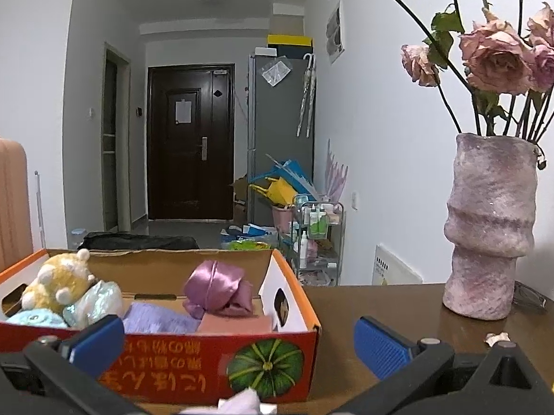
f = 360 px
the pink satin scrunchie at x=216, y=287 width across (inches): 3
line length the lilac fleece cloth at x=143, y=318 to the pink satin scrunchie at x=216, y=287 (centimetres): 8
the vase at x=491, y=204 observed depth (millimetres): 347
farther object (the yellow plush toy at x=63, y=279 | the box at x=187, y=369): yellow plush toy
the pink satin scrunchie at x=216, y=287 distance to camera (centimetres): 34
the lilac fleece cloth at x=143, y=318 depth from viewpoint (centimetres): 34
